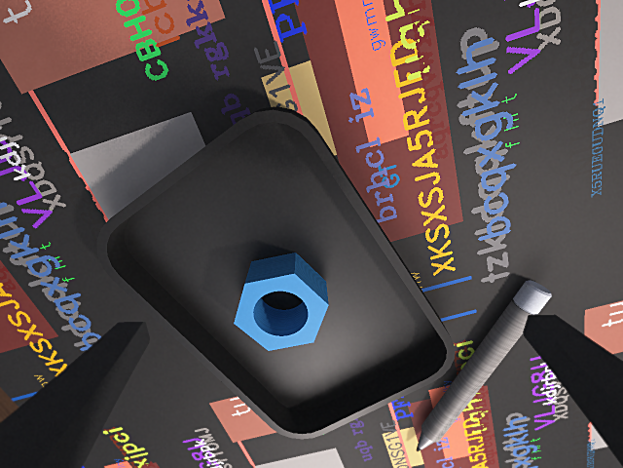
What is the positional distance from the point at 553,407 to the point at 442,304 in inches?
4.45

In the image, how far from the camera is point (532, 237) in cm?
17.0

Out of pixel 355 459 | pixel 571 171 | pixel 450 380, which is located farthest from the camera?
pixel 355 459

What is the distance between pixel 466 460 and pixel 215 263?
21.8 centimetres

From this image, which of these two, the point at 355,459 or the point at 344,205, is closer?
the point at 344,205

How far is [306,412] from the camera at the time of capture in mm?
210

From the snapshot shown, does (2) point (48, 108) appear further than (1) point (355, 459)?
No

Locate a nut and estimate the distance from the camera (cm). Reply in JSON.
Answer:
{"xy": [277, 321], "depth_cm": 17.2}

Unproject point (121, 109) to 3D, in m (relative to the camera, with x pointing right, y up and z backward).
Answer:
(-0.079, 0.051, -0.144)

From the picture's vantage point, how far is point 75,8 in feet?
0.424

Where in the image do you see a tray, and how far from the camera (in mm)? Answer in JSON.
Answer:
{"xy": [269, 217], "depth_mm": 161}

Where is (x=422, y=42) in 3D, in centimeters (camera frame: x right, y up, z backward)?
(4.3, 7.5, -13.6)

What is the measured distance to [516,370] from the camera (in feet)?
0.673

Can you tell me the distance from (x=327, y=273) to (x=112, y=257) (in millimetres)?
98

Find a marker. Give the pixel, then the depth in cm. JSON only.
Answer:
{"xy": [483, 361], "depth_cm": 18.8}

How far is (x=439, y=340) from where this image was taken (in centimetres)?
18.5

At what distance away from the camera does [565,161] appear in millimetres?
155

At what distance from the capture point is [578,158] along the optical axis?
155 mm

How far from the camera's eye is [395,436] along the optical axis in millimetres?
227

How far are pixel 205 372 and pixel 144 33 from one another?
0.172m
